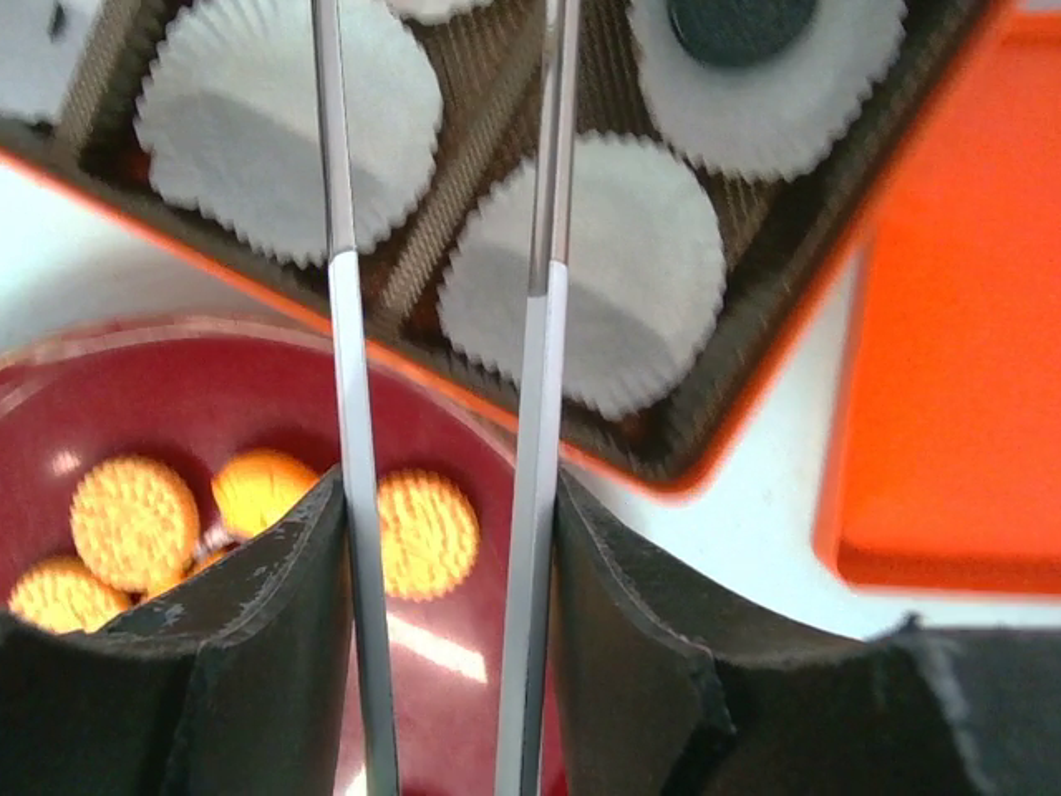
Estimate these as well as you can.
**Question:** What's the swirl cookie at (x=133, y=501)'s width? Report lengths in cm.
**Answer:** 4.8 cm

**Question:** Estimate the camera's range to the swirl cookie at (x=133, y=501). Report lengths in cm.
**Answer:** 26.0 cm

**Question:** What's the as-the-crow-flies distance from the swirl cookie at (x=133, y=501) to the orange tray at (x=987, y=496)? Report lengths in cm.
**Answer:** 32.6 cm

